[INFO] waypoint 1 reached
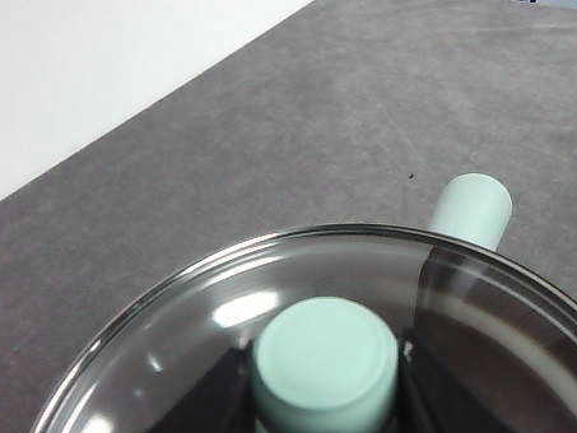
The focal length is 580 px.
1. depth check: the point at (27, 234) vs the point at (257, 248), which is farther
the point at (27, 234)
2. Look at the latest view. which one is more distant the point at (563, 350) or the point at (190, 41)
the point at (190, 41)
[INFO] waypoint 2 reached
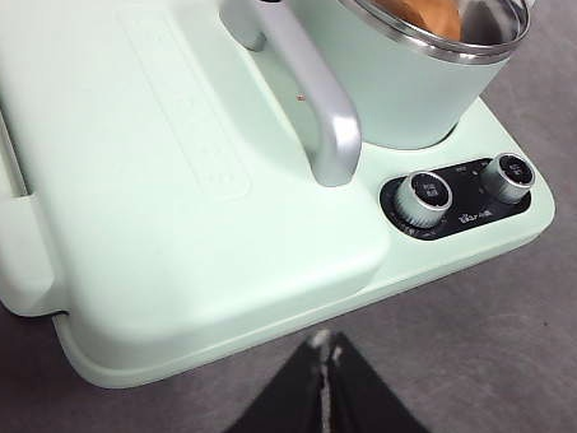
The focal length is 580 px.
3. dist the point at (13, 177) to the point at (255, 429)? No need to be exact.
243mm
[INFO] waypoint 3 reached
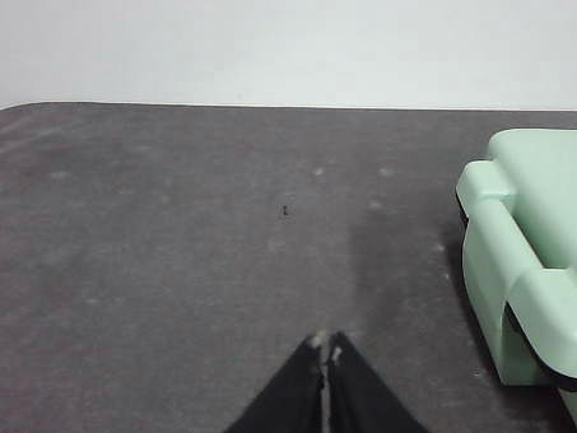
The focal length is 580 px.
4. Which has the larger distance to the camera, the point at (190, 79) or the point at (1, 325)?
the point at (190, 79)
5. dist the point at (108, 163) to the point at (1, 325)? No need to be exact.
245mm
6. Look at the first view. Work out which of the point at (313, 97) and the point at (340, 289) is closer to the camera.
the point at (340, 289)
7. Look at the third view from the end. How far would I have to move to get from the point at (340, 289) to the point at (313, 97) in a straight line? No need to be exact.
395mm
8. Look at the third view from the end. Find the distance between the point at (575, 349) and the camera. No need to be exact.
167mm
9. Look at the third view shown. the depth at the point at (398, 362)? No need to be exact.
318mm
